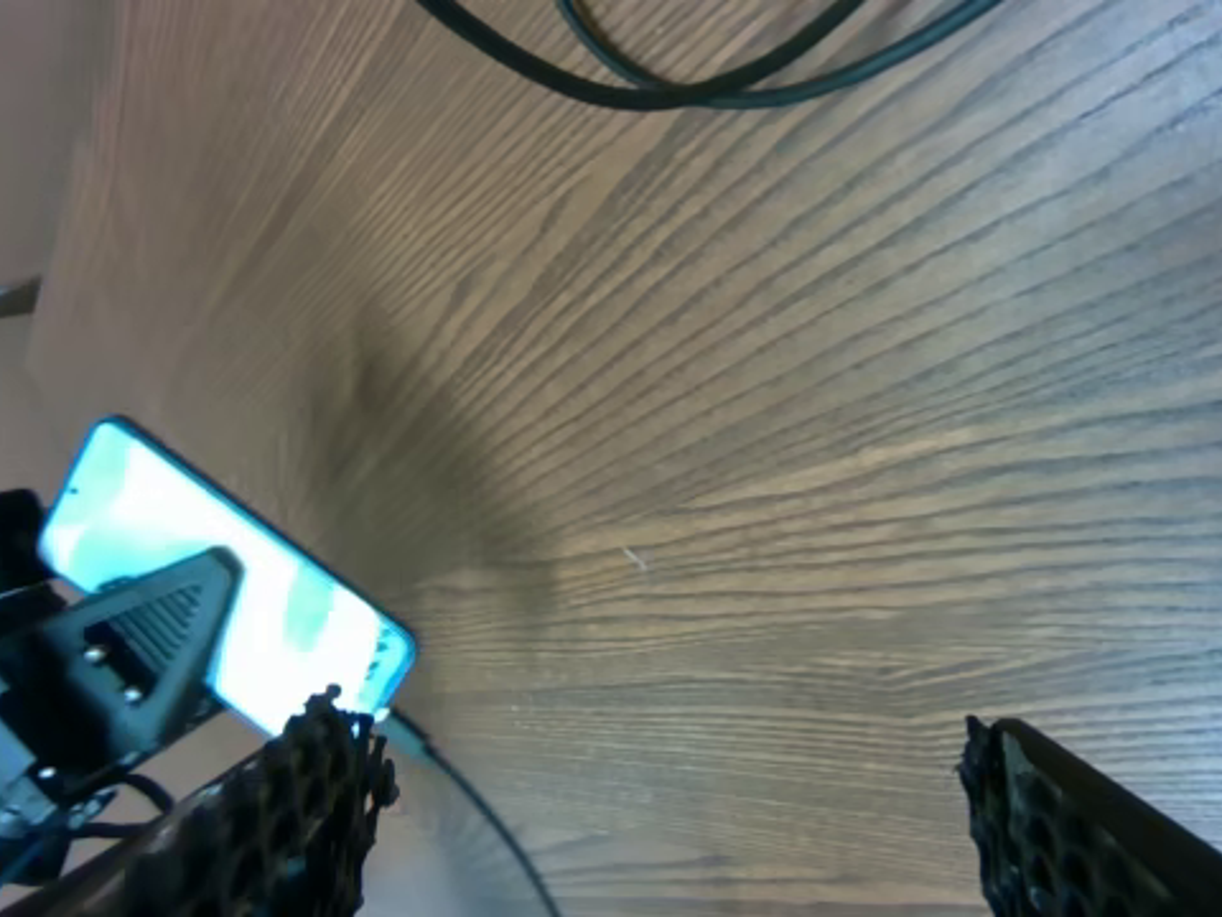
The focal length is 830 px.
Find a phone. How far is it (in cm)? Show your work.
Location: (143, 513)
Edge pixels: (66, 476), (381, 714)
Span in pixels = √((381 − 66)² + (714 − 476)²) = 395 px
Actual span ≈ 15.3 cm
Distance = focal length × actual span / span in pixels = 830 × 15.3 / 395 = 32.1 cm
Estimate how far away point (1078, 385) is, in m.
0.206
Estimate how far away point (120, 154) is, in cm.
54.2
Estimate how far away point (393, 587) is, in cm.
50.4
